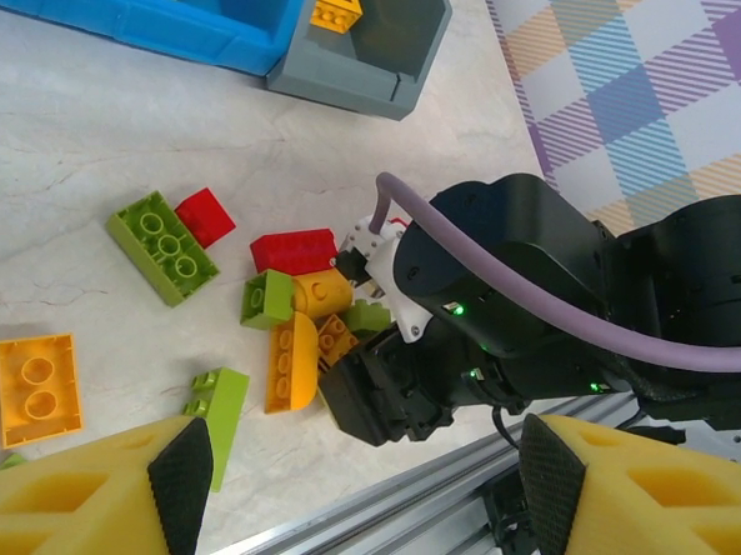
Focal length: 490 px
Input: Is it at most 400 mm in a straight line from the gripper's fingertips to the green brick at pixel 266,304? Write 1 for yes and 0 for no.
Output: 1
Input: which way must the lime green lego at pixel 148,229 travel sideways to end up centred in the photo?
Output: right
